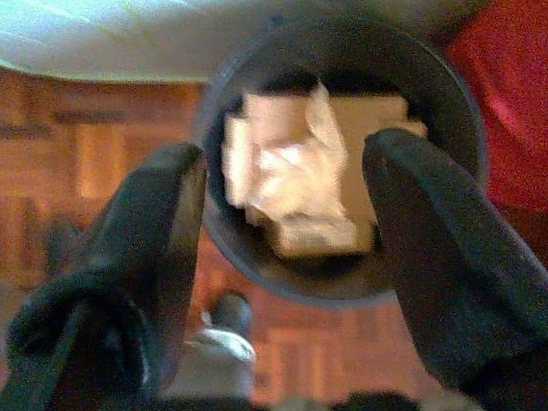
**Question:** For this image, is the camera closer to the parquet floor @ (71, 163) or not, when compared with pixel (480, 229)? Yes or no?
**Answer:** no

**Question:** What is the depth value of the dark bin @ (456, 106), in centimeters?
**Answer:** about 40 centimeters

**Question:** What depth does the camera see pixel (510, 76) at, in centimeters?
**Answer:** about 36 centimeters

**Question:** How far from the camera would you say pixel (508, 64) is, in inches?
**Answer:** about 14 inches

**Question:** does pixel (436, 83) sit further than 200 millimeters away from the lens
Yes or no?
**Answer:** yes

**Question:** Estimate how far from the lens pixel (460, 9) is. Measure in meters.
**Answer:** about 0.38 meters

